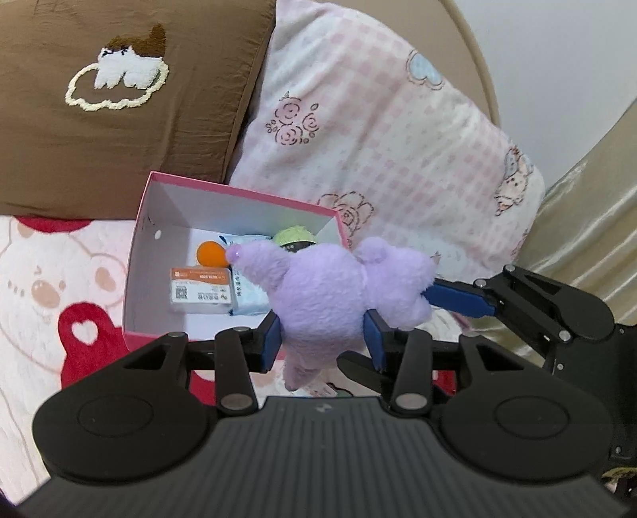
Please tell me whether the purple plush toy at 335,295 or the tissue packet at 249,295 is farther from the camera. The tissue packet, it's more distant.
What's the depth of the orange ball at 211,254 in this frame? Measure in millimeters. 387 millimeters, roughly.
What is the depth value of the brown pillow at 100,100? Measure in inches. I'd estimate 10.3 inches.
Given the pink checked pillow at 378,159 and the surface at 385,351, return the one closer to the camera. The surface at 385,351.
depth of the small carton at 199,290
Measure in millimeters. It's about 354 millimeters away.
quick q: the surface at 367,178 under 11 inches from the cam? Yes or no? no
